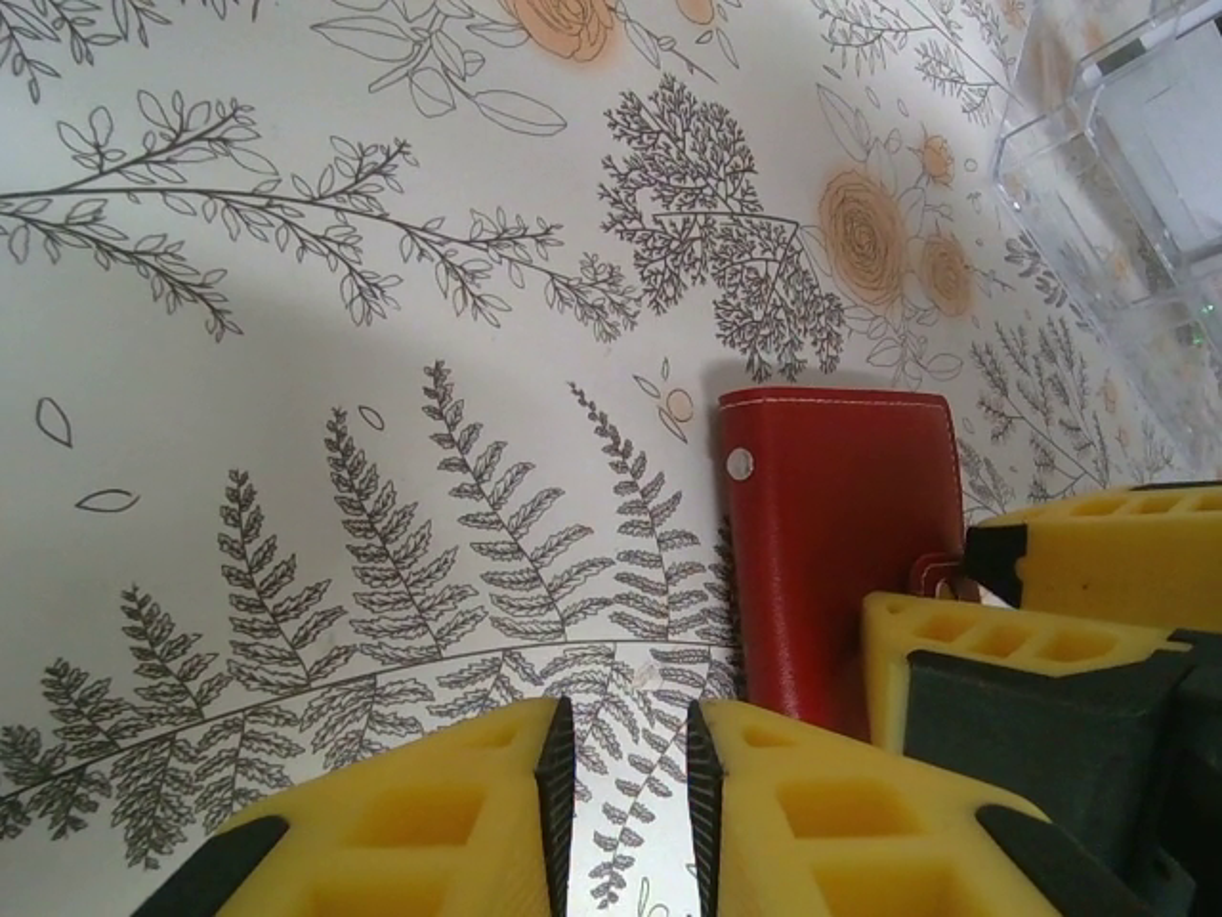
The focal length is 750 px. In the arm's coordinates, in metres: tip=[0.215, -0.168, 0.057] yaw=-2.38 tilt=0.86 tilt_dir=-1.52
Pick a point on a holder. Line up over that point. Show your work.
Holder: pixel (841, 554)
Spot straight below the gripper: (474, 693)
Error right in the picture ≈ 0.080 m
Error up in the picture ≈ 0.023 m
Picture right, in the arm's axes = (cos(yaw), sin(yaw)) = (cos(-2.38), sin(-2.38)) = (-0.724, -0.690)
Picture up, in the arm's axes = (-sin(yaw), cos(yaw)) = (0.690, -0.724)
Move = error right × picture right + error up × picture up = 0.080 × (-0.724, -0.690) + 0.023 × (0.690, -0.724) = (-0.042, -0.072) m
New position = tip + move = (0.215, -0.168) + (-0.042, -0.072) = (0.173, -0.240) m
Distance to move = √((-0.042)² + (-0.072)²) = 0.083 m
Already lined up (within 0.02 m)? 0.083 ≥ 0.02, so no
